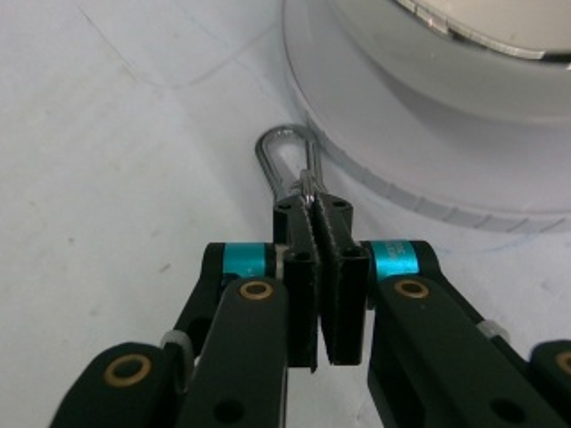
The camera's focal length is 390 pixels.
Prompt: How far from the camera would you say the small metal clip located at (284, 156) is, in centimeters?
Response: ~15.1 cm

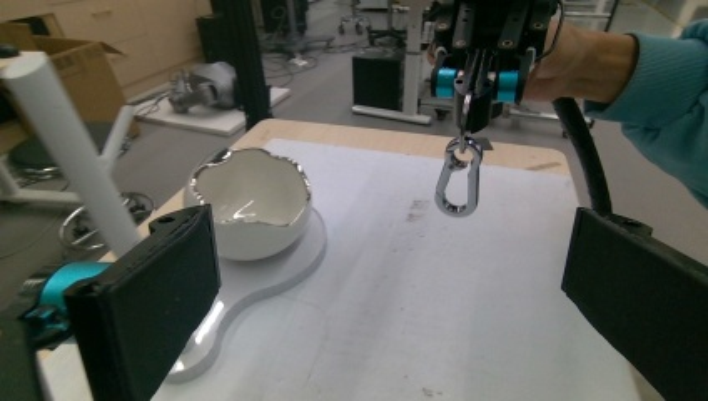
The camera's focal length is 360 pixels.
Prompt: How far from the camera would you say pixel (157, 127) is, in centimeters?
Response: ~214.4 cm

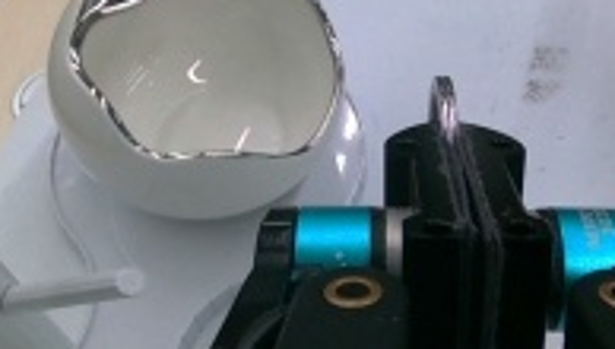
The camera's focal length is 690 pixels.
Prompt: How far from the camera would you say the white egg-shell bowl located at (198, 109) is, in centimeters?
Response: ~37.0 cm

